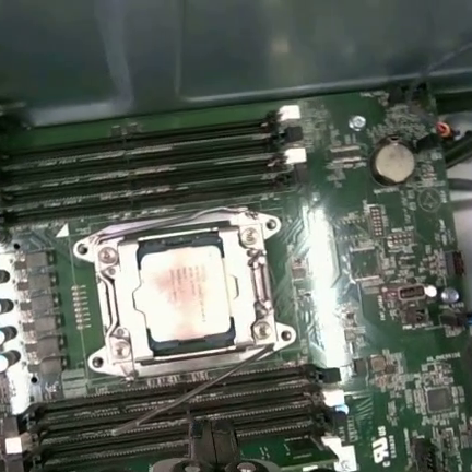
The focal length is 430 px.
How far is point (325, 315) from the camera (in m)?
0.221
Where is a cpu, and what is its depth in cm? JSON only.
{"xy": [185, 293], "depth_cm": 21.0}
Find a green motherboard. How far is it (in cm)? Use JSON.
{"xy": [373, 274], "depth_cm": 22.3}
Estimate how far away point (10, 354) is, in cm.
21.1
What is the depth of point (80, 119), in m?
0.217
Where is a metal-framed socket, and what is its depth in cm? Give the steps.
Location: (258, 286)
Opposite edges: (101, 304), (269, 280)
Size in pixels = √((269 - 101)² + (304 - 280)²) = 170 px
Physical size ≈ 8.4 cm
Distance = focal length × physical size / size in pixels = 430 × 8.4 / 170 = 21.2 cm
